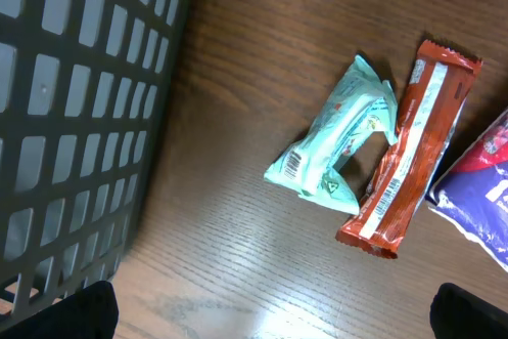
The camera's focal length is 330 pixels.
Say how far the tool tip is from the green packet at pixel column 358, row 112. around 0.179 m
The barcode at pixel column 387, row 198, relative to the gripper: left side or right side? right
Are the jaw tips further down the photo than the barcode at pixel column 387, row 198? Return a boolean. true
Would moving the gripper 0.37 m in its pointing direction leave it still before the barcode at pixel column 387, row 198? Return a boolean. false
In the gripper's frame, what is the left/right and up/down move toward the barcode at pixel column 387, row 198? 0.092 m right, then 0.052 m down
